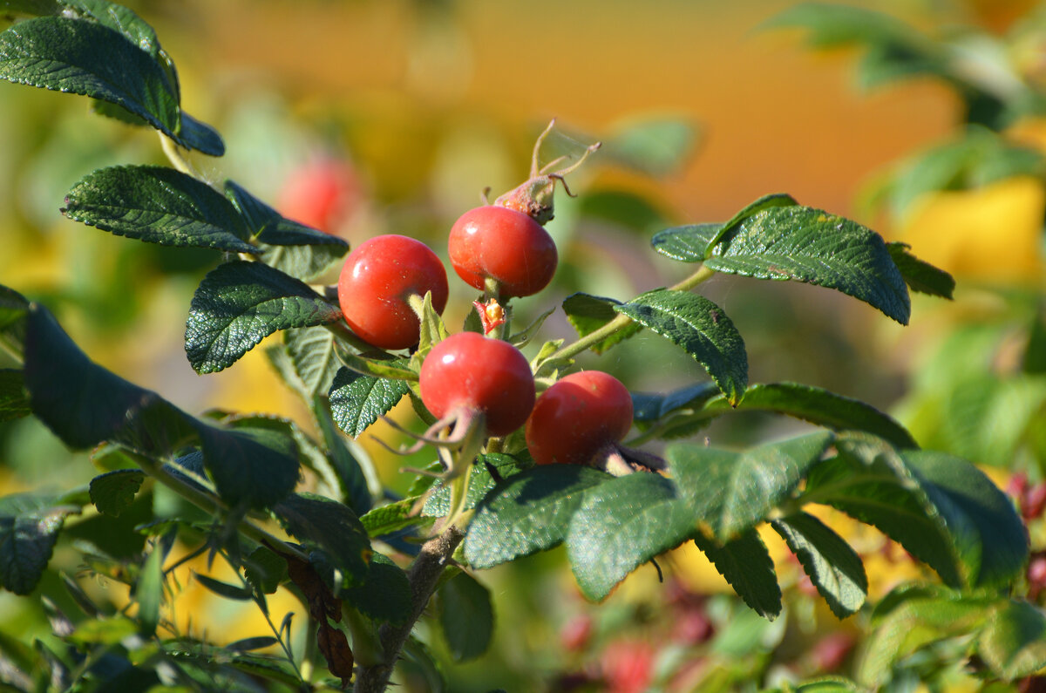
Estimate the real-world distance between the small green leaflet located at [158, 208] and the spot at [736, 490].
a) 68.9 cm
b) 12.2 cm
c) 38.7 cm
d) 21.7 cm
b
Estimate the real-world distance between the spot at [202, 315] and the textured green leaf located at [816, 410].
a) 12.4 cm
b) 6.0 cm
a
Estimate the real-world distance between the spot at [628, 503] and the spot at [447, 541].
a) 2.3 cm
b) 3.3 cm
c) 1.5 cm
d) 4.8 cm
d
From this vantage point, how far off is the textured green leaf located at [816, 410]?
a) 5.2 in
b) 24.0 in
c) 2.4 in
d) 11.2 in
d
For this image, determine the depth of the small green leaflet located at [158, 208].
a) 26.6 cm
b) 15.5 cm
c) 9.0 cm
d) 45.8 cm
a
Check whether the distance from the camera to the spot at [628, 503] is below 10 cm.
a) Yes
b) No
b
